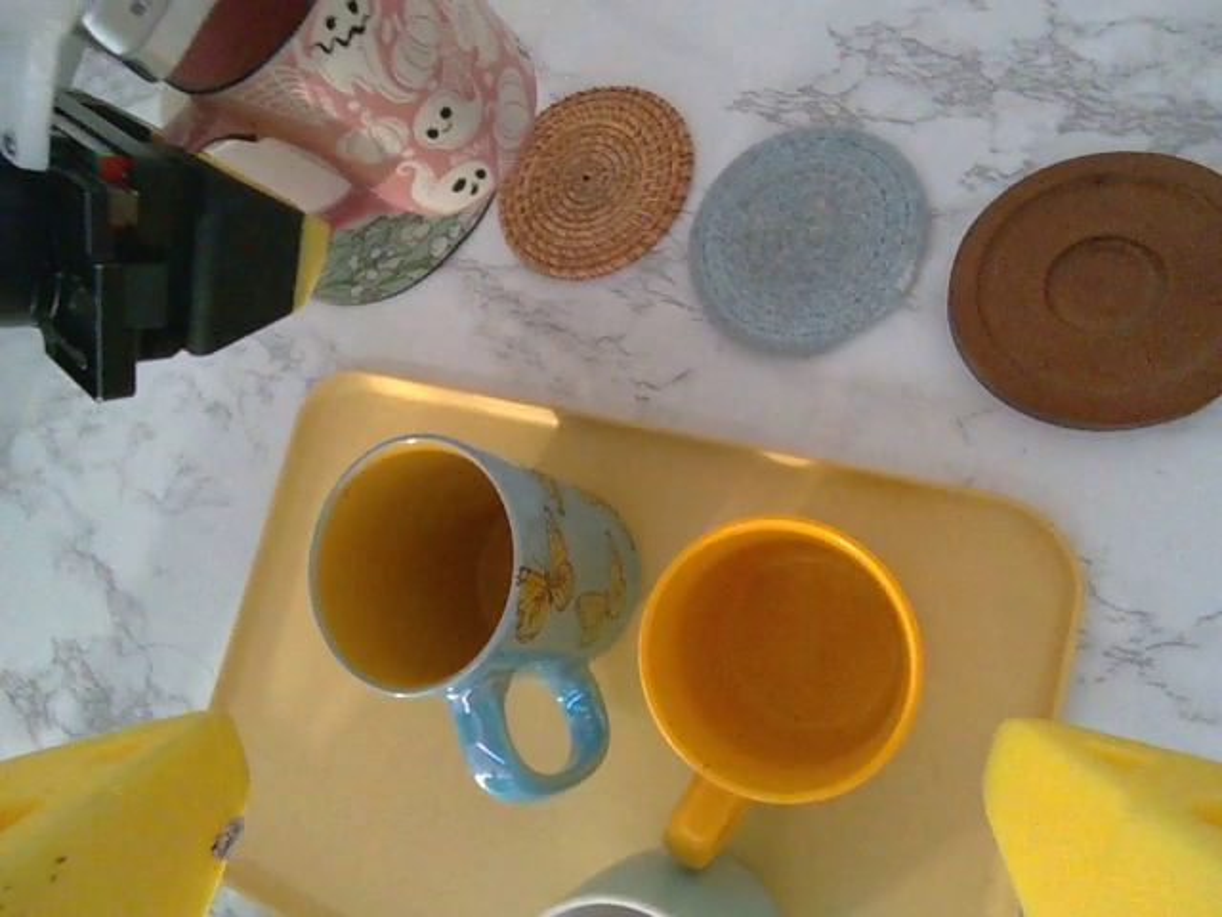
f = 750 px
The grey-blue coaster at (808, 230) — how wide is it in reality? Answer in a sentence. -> The width of the grey-blue coaster at (808, 230) is 10.4 cm.
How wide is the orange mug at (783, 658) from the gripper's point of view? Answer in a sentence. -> The orange mug at (783, 658) is approximately 7.9 cm in width.
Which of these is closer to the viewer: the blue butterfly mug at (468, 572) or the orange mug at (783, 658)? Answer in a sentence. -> In the depth comparison of the blue butterfly mug at (468, 572) and the orange mug at (783, 658), the closer one is the orange mug.
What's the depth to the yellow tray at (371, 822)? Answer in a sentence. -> By my estimate, the yellow tray at (371, 822) is 36.0 cm from the camera.
